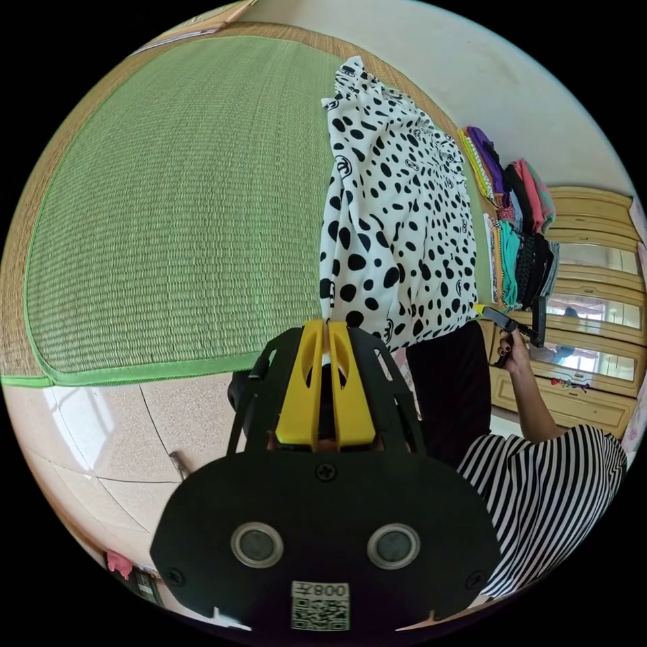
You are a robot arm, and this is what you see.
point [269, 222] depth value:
173 millimeters
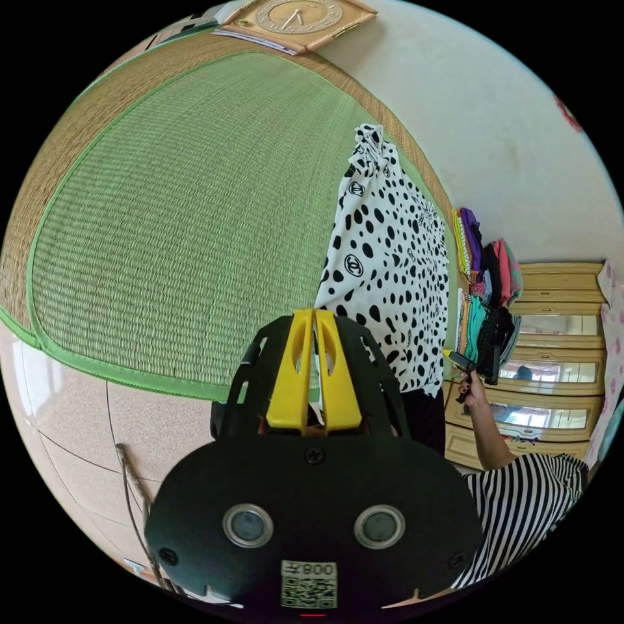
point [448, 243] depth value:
618 millimeters
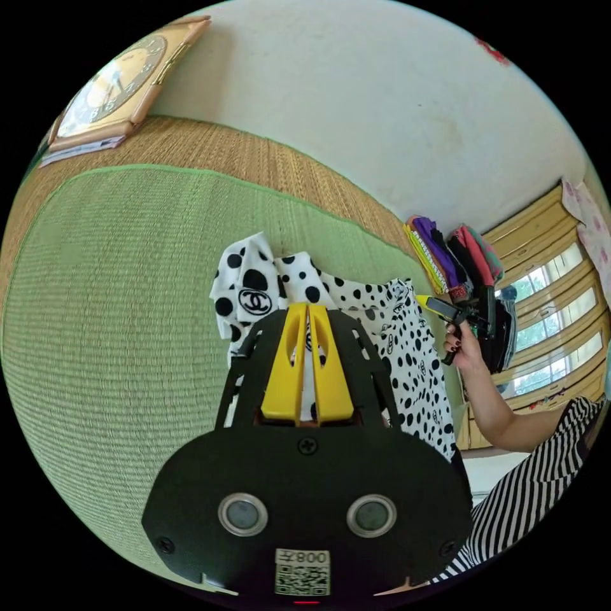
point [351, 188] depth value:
512 millimeters
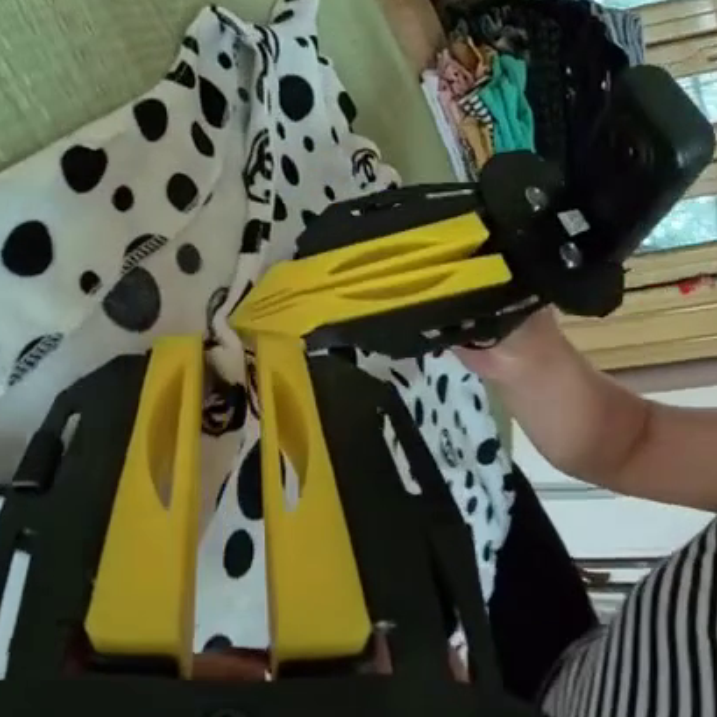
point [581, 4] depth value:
737 millimeters
